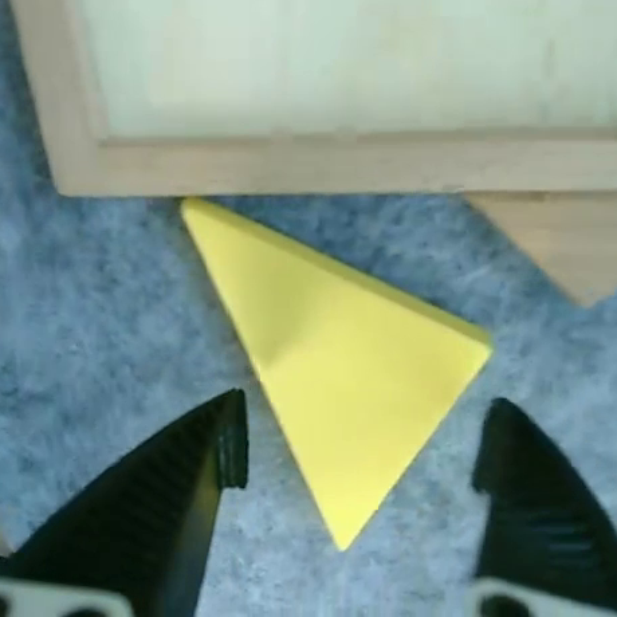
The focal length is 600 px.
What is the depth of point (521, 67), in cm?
10.4
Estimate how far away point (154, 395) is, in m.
0.147
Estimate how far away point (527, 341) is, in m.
0.130
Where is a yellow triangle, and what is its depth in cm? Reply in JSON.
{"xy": [361, 365], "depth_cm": 12.8}
